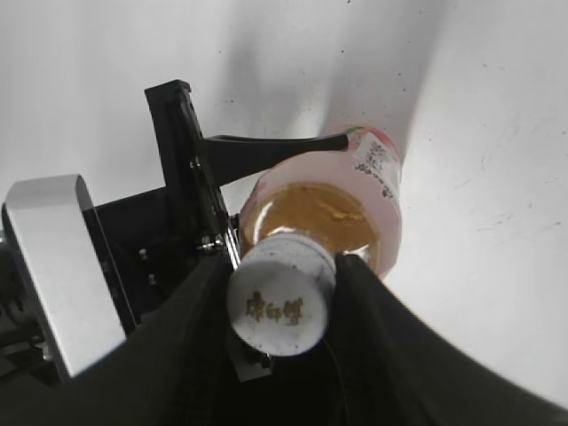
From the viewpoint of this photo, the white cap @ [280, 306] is 11 cm away.
